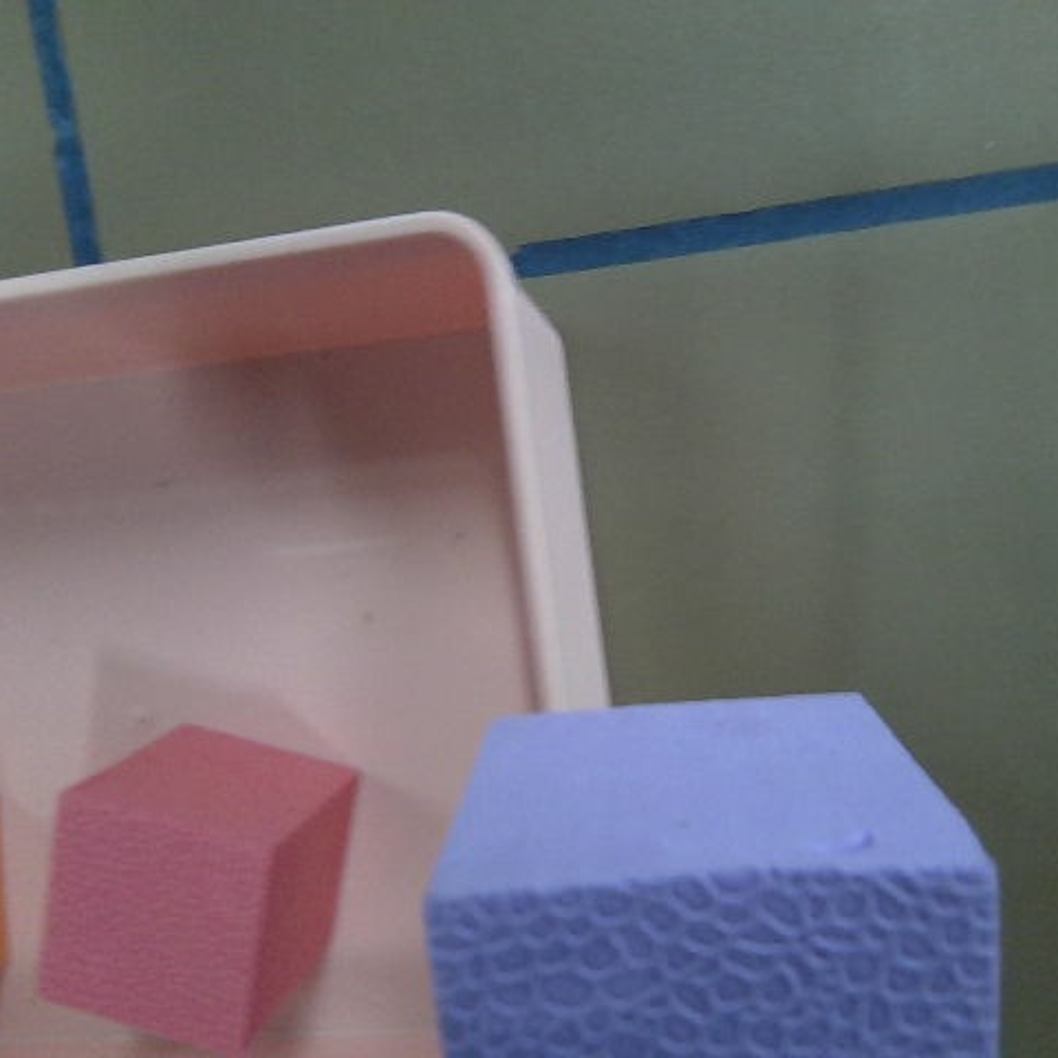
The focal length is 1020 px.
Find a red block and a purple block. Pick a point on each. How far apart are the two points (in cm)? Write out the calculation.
Red block: at (201, 849), depth ~ 26.8 cm
Purple block: at (743, 880), depth ~ 9.8 cm
Difference in the image plane ~ 13.2 cm
Depth difference = 26.8 - 9.8 = 17.0 cm
Total distance = sqrt(difference in the image plane**2 + depth difference**2) = sqrt(13.2**2 + 17.0**2) = 21.5 cm
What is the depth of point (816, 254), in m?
0.294
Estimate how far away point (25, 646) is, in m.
0.338
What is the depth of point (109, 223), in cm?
32.1
